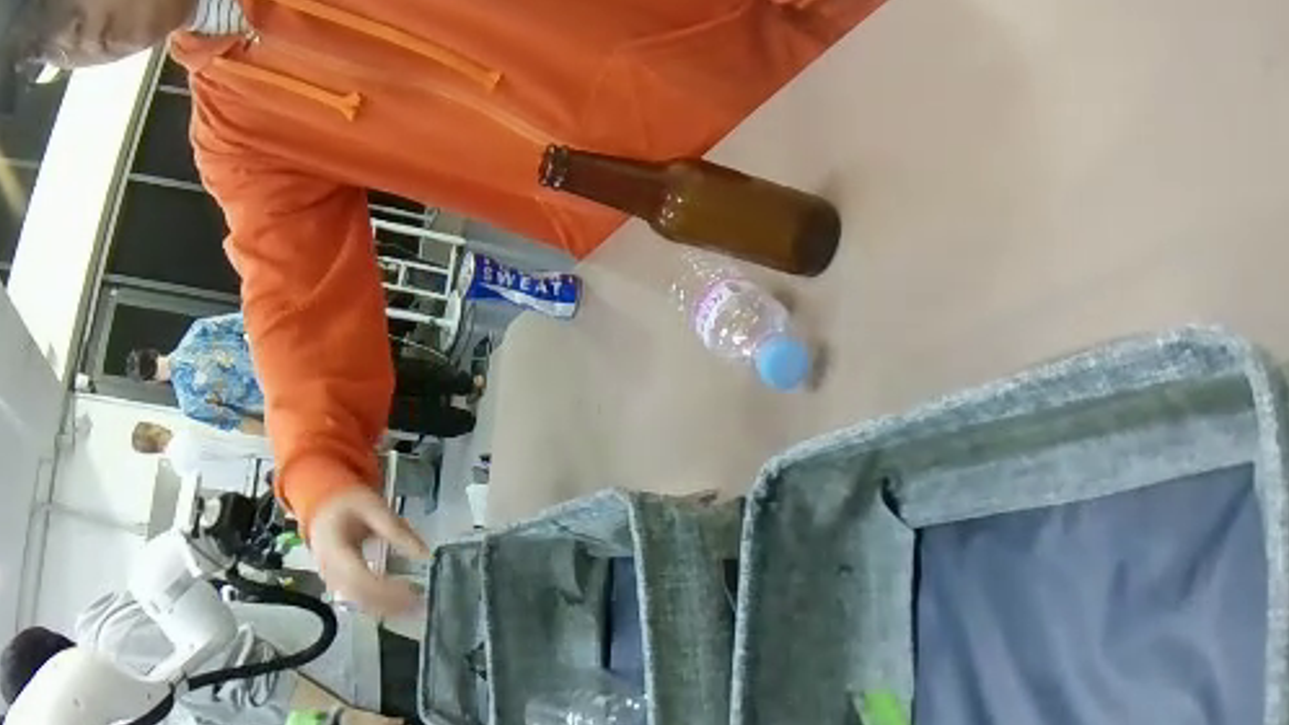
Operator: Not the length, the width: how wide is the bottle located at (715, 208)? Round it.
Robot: 5 cm
